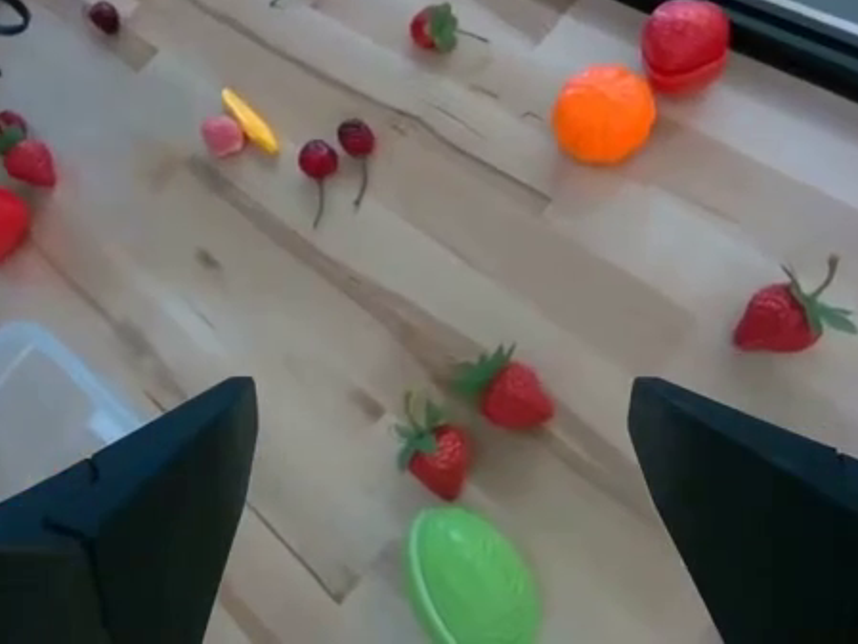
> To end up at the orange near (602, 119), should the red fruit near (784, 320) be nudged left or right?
Left
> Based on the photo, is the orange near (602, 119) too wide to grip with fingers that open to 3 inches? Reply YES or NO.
NO
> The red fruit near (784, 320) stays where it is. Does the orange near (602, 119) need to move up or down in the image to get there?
Down
